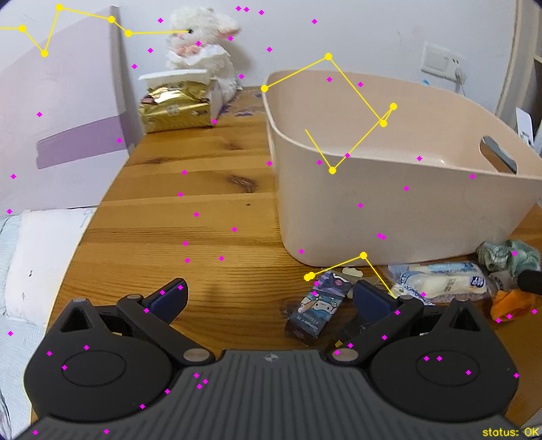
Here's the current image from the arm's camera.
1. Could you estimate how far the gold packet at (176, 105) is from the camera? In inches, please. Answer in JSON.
{"estimate_in": 14.9}
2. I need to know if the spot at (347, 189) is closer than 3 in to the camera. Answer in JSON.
{"estimate": false}
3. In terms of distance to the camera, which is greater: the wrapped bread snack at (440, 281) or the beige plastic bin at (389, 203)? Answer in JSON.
{"estimate": "wrapped bread snack"}
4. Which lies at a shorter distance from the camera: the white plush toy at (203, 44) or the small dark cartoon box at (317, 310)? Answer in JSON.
{"estimate": "small dark cartoon box"}
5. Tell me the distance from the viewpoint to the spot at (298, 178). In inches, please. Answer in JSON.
{"estimate_in": 5.6}
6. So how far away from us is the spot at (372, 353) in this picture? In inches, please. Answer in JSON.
{"estimate_in": 2.4}
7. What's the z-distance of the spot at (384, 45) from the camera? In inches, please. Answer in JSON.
{"estimate_in": 18.9}
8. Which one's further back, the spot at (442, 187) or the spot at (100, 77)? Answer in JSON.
{"estimate": "spot at (100, 77)"}
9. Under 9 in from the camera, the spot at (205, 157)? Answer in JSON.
{"estimate": false}
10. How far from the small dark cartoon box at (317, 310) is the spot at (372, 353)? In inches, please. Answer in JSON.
{"estimate_in": 4.1}
